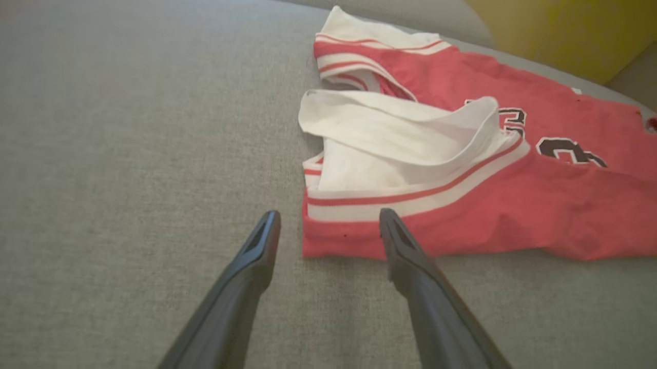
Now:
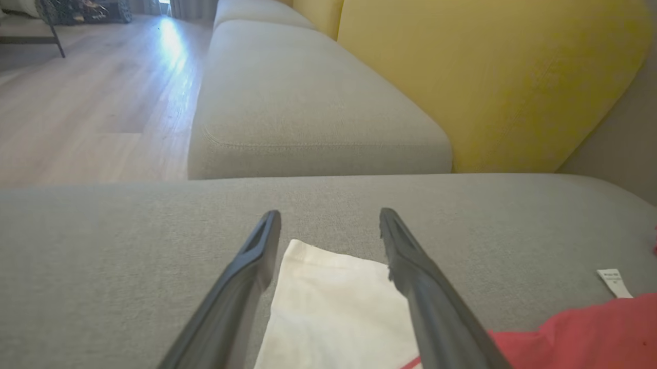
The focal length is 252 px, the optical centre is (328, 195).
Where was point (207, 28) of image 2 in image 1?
out of view
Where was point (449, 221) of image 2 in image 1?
[470, 50]
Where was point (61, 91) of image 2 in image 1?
out of view
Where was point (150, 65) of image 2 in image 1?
out of view
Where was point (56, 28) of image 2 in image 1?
out of view
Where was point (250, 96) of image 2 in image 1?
out of view
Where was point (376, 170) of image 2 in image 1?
hidden
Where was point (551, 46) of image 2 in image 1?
out of view
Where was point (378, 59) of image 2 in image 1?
out of view
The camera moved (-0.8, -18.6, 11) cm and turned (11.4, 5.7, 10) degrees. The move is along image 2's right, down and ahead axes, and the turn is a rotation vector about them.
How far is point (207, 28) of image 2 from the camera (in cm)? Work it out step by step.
Same point in image 1: out of view, so can't triangulate
Depth by eye ≈ 247.4 cm
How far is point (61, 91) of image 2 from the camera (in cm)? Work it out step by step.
Same point in image 1: out of view, so can't triangulate
Depth by eye ≈ 109.8 cm
